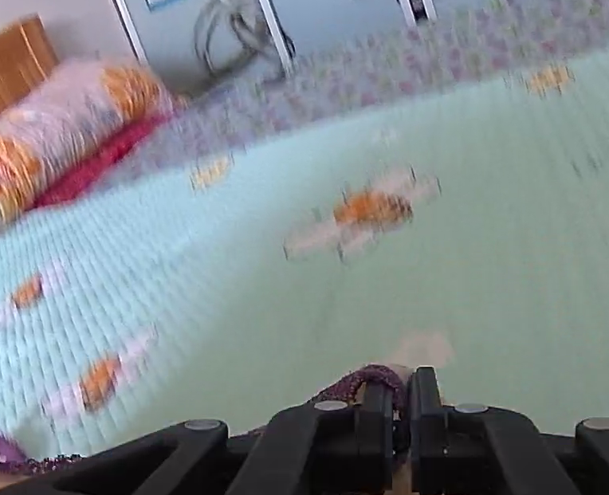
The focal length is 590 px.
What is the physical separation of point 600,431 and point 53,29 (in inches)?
100.16

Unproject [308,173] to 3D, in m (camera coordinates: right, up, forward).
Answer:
(0.004, 0.104, 0.836)

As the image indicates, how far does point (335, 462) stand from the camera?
93 mm

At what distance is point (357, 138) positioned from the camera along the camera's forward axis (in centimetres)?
88.8

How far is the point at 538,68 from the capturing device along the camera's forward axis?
0.87m

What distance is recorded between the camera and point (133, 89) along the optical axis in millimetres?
1648

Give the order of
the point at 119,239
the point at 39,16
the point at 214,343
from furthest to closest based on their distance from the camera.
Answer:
the point at 39,16, the point at 119,239, the point at 214,343

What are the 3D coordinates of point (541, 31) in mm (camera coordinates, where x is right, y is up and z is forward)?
(460, 435, 1062)

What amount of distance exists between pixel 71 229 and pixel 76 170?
0.43 metres

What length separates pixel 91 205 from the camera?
46.43 inches

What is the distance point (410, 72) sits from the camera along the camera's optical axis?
44.89 inches

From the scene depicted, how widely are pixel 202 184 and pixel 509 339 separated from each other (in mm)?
701

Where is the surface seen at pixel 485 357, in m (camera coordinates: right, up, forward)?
(0.119, -0.074, 0.378)

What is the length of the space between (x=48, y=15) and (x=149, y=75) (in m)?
0.81

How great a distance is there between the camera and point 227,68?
2707 millimetres

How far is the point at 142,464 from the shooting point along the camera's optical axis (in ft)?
0.27

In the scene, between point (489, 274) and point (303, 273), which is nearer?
point (489, 274)

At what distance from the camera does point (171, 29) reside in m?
2.66

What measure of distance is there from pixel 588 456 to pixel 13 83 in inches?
81.45

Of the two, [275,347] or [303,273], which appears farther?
[303,273]

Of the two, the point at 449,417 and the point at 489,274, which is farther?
the point at 489,274

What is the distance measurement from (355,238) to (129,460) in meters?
0.53

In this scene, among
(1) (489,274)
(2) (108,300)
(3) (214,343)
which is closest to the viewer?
(1) (489,274)
